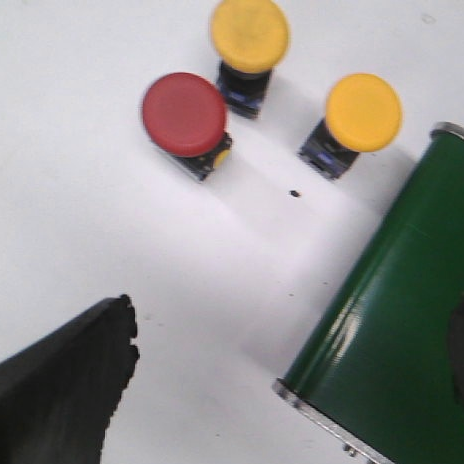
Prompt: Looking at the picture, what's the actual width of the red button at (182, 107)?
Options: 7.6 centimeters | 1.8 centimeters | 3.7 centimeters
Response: 3.7 centimeters

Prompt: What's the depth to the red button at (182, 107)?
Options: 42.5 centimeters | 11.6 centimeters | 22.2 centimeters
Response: 22.2 centimeters

